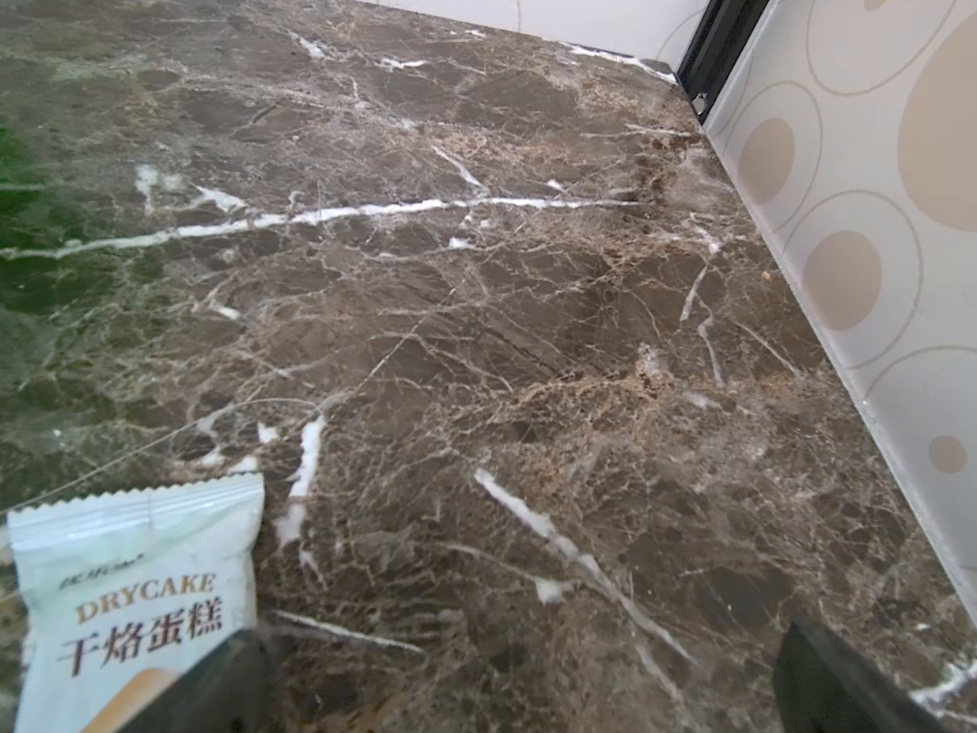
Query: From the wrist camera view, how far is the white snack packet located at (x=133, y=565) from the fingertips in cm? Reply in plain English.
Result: Estimated at 10.1 cm.
